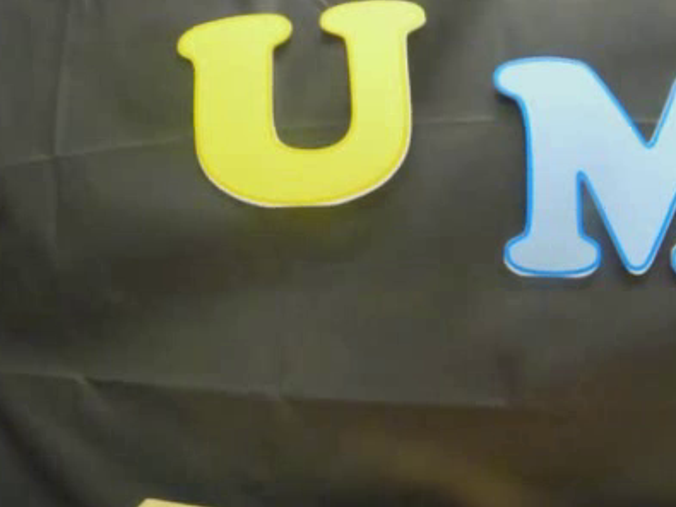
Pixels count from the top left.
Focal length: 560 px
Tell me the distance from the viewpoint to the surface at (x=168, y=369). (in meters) Estimated at 0.796 metres.
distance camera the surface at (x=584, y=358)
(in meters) Approximately 0.674 metres.
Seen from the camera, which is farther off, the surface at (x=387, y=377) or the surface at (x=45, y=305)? The surface at (x=45, y=305), I'd say.
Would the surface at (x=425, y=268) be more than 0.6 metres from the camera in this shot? yes
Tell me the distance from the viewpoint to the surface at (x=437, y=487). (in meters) Somewhere near 0.705 metres.
